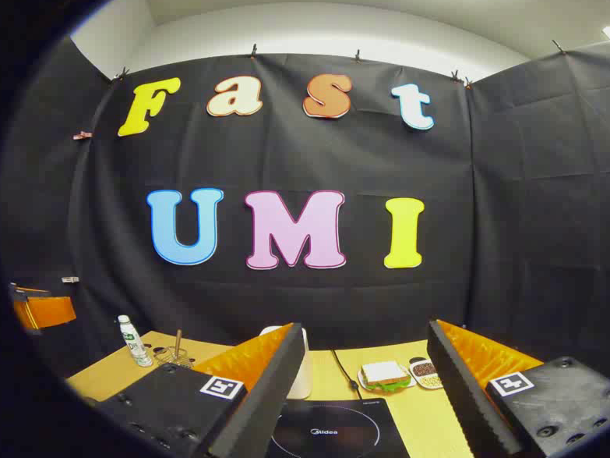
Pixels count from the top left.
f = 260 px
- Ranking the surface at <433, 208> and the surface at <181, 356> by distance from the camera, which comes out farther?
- The surface at <433, 208>
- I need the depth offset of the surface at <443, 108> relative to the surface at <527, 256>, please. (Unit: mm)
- 277 millimeters
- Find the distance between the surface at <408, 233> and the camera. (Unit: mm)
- 914 millimeters
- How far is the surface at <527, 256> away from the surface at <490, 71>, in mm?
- 1421 millimeters
